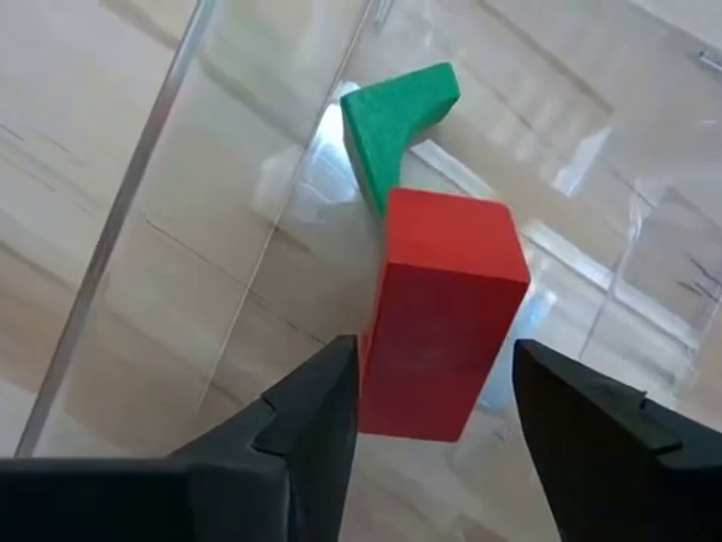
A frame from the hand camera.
Tearing strips off a print of this image starting at its top, which of the green block near (394, 107) or the red block near (455, 277) is torn away first? the green block
If the photo were rotated 90 degrees clockwise, which would be further left: the red block near (455, 277) or the green block near (394, 107)? the red block
